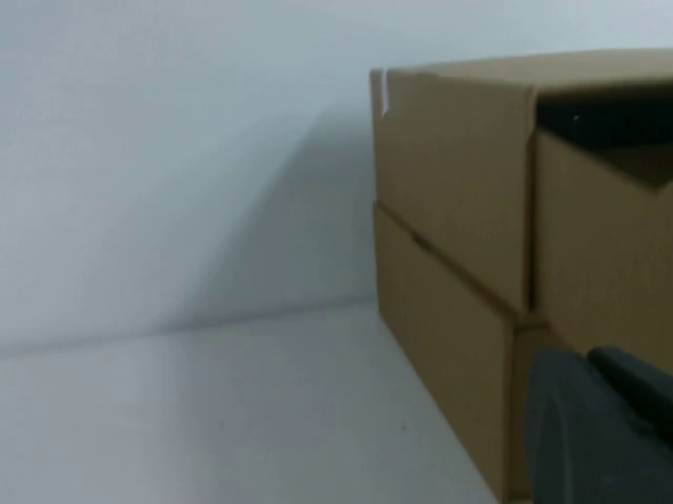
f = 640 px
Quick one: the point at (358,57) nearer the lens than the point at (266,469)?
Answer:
no
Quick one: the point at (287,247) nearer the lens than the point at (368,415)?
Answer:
no
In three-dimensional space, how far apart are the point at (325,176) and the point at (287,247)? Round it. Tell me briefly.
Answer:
The point at (287,247) lies at a distance from the point at (325,176) of about 7 cm.
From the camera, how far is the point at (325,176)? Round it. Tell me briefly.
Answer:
The distance between the lens and the point at (325,176) is 57 cm.
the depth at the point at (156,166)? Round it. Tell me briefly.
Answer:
Along the camera's viewing axis, the point at (156,166) is 54 cm out.
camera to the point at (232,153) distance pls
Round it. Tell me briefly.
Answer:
In this image, the depth of the point at (232,153) is roughly 55 cm.
